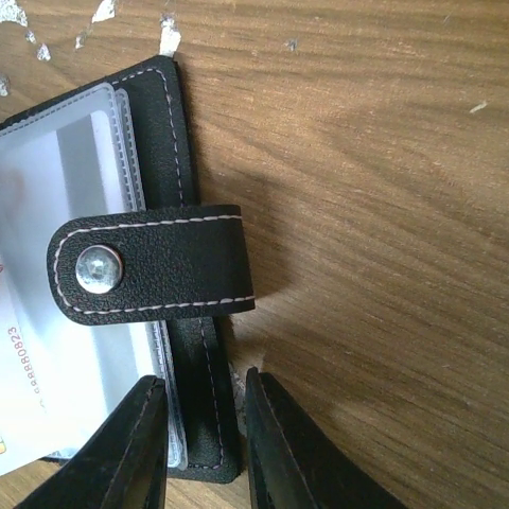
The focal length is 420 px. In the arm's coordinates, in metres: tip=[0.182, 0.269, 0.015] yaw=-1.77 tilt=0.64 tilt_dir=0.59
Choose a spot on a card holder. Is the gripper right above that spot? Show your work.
Card holder: at (153, 117)
Where the gripper would land: (207, 398)
Gap right in the image ~ -0.013 m
Gap up in the image ~ 0.066 m
Image right, in the arm's axes = (cos(yaw), sin(yaw)) = (cos(-1.77), sin(-1.77)) = (-0.198, -0.980)
Image up, in the arm's axes = (-sin(yaw), cos(yaw)) = (0.980, -0.198)
Move = gap right * image right + gap up * image up = -0.013 * (-0.198, -0.980) + 0.066 * (0.980, -0.198) = (0.067, 0.000) m
New position = tip + move = (0.182, 0.269) + (0.067, 0.000) = (0.249, 0.269) m
Distance to move = sqrt(0.067**2 + 0.000**2) = 0.067 m
Lined up (within 0.02 m)? 0.067 >= 0.02, so no
